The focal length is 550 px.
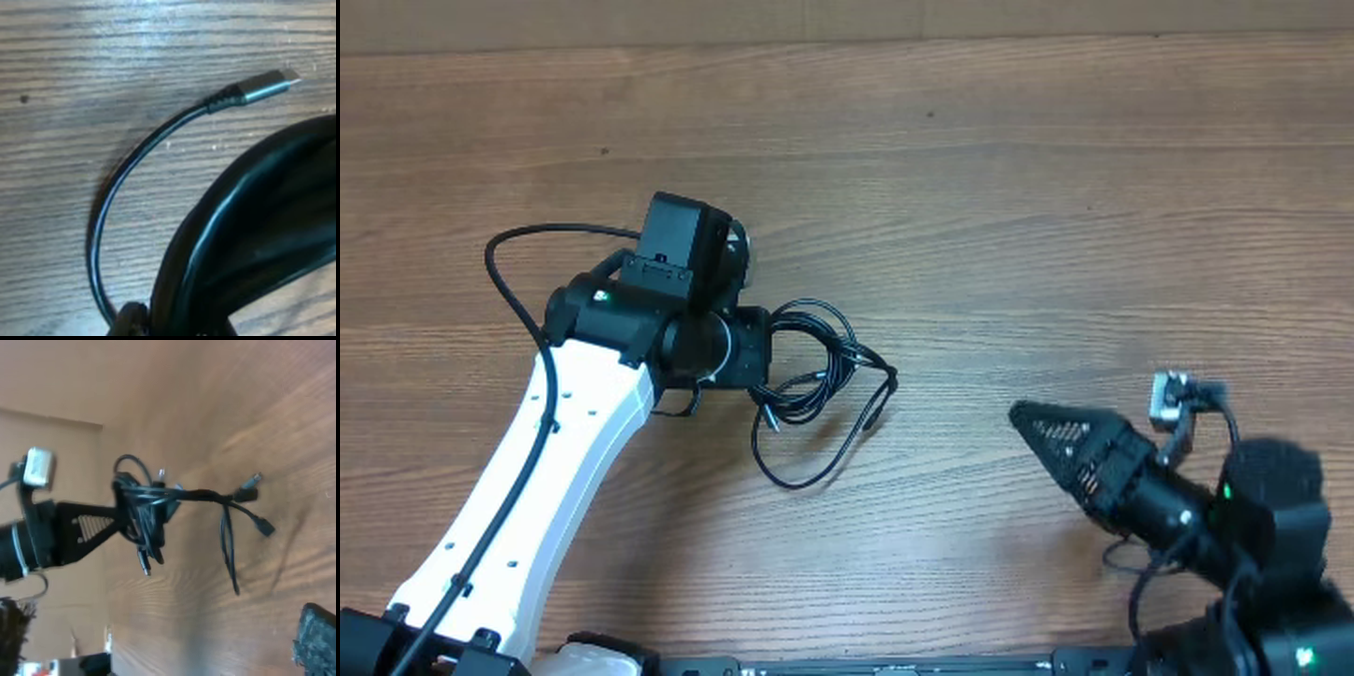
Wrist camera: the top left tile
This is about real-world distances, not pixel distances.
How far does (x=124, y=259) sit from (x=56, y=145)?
0.057 metres

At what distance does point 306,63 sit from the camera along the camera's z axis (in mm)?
235

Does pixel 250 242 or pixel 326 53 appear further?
pixel 326 53

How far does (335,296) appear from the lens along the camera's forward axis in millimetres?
264

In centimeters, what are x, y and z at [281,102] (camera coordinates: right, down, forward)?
(5.0, -2.9, 23.7)

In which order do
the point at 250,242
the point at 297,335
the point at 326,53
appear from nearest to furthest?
1. the point at 250,242
2. the point at 326,53
3. the point at 297,335

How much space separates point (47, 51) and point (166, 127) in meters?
0.056

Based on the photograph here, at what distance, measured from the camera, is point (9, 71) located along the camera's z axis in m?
0.213

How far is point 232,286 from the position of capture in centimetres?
8.4

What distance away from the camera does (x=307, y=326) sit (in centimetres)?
26.5

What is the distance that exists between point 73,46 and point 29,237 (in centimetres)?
8.0

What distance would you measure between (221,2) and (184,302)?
16.7cm

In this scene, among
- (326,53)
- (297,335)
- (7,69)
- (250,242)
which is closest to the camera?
(250,242)

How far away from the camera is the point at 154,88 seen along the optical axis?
22.5cm

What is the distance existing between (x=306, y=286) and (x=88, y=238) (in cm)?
10.5

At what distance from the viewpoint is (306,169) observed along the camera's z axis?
0.260 feet

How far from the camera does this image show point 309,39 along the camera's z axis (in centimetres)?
23.3

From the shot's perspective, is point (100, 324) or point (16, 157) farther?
point (100, 324)

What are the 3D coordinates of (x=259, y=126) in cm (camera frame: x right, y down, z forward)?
(4.0, -1.9, 23.8)

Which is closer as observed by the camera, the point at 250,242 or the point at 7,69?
the point at 250,242

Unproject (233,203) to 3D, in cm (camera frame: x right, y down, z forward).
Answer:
(1.0, 0.5, 8.2)

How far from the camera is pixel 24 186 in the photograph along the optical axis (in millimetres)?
225

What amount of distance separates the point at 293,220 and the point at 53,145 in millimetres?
159
